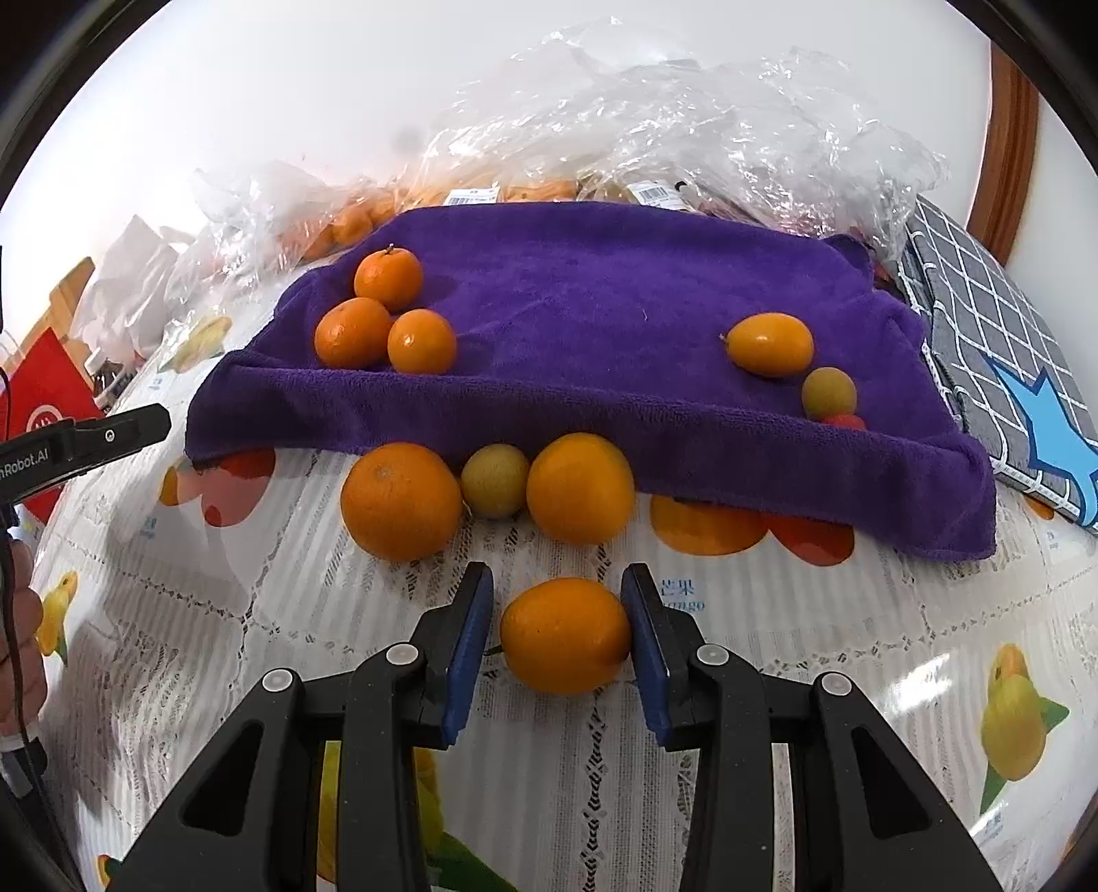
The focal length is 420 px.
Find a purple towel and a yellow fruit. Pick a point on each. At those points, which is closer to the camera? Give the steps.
Purple towel: at (589, 317), depth ~ 21.2 cm
Yellow fruit: at (581, 493), depth ~ 12.0 cm
Depths: 12.0 < 21.2
Closer: yellow fruit
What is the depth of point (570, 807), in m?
0.09
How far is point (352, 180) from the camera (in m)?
0.31
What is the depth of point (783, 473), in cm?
12.7
